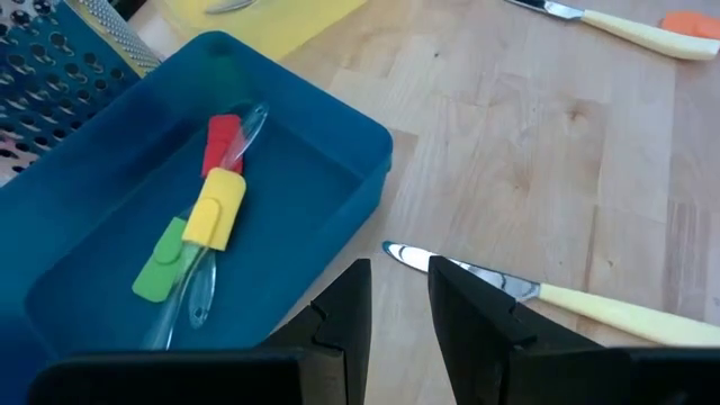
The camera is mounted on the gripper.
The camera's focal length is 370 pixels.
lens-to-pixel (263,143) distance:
30.7 centimetres
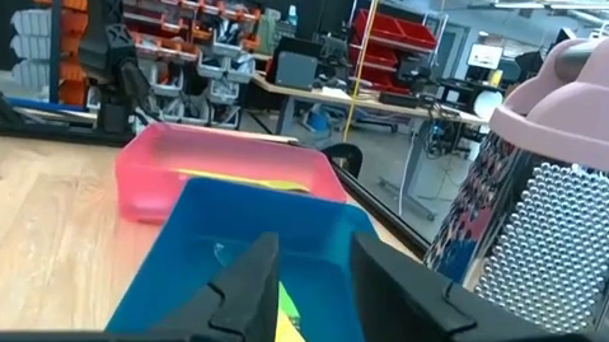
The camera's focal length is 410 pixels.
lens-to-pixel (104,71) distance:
57.5 centimetres
